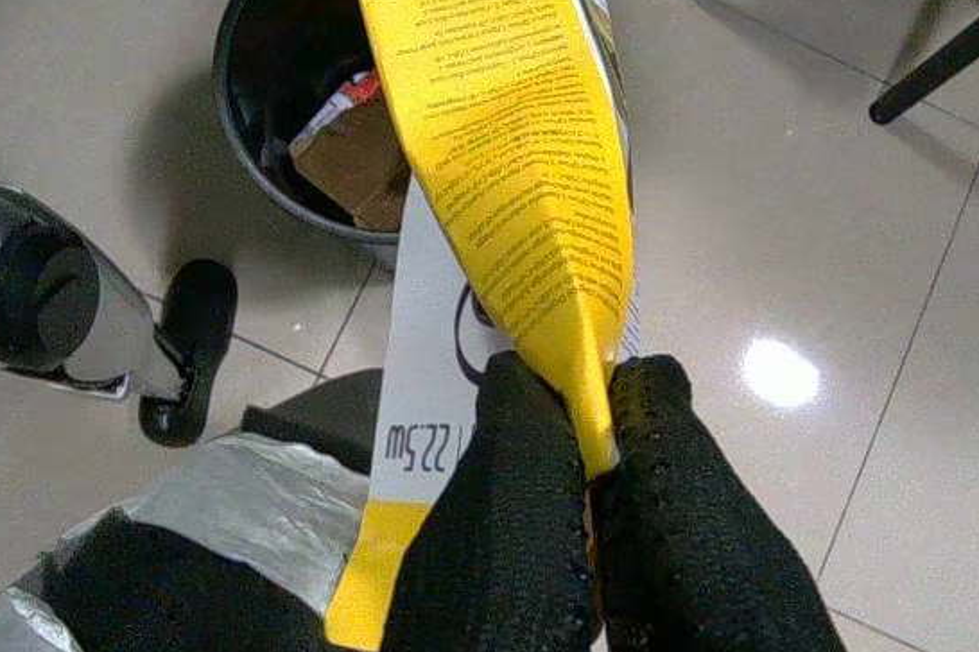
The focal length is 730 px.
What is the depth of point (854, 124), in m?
0.781
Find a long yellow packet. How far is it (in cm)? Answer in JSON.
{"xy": [486, 58], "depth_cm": 12.5}
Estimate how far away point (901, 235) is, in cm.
77.3
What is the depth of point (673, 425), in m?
0.079
